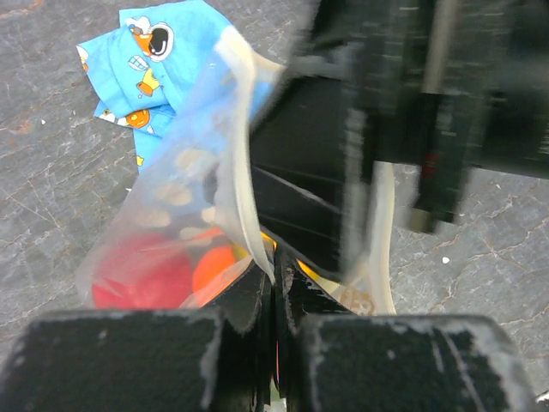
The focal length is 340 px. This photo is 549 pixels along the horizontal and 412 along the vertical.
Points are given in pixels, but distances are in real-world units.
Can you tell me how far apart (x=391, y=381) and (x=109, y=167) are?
0.377 m

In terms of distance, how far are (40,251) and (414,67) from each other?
372 mm

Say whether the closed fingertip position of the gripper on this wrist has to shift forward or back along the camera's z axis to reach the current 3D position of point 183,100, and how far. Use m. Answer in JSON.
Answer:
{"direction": "forward", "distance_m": 0.200}

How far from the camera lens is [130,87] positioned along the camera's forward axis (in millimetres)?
349

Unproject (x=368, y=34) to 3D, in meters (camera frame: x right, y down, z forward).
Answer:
(0.019, -0.037, 0.072)

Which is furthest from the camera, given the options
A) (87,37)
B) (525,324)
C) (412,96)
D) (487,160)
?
(87,37)

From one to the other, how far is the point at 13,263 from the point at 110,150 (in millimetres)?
143

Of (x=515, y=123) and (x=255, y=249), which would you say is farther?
(x=255, y=249)

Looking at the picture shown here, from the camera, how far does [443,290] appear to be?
0.342m

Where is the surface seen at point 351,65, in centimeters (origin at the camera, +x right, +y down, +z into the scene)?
(1.6, -3.2, 7.6)

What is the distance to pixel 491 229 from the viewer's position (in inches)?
14.28

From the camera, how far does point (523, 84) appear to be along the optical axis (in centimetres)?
8.7

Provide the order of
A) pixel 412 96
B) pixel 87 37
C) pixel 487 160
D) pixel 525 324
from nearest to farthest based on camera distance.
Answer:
pixel 412 96, pixel 487 160, pixel 525 324, pixel 87 37

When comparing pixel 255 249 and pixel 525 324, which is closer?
pixel 255 249

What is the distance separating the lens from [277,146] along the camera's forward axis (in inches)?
4.47

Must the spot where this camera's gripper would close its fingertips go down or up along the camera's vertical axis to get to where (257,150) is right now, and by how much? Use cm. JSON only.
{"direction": "up", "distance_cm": 3.9}

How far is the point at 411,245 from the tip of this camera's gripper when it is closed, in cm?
24.8

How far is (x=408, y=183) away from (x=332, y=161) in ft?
0.970

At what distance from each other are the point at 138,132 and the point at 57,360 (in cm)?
36.7

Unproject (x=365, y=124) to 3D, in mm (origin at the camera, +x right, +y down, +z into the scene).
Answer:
(21, -20, 81)

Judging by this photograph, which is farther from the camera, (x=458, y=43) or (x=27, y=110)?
(x=27, y=110)

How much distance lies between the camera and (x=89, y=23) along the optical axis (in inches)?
15.46

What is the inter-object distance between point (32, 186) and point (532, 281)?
0.532 meters

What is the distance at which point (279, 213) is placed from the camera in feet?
0.407

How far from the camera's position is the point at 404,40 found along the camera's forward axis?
2.71 inches

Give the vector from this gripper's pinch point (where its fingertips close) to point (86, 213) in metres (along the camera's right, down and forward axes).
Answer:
(-0.194, -0.011, 0.188)

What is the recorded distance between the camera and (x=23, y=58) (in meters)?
0.375
